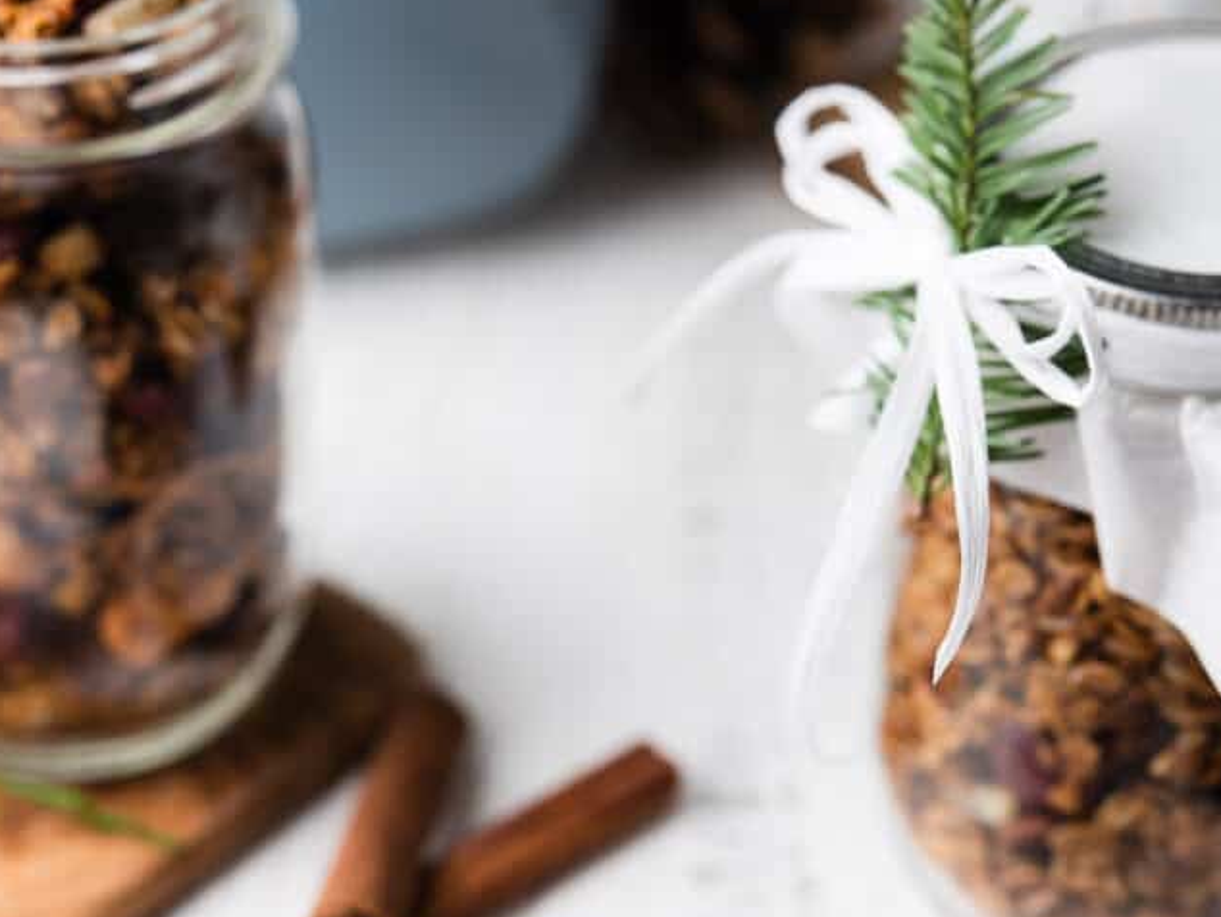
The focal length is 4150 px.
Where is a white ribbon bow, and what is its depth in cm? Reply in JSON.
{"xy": [933, 347], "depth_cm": 58.4}
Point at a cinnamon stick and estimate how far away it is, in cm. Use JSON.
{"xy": [386, 842], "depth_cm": 68.0}
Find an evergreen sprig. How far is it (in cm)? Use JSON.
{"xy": [973, 95], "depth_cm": 59.8}
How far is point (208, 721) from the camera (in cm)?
70.8
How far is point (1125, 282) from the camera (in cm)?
58.3
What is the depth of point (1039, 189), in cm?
60.2
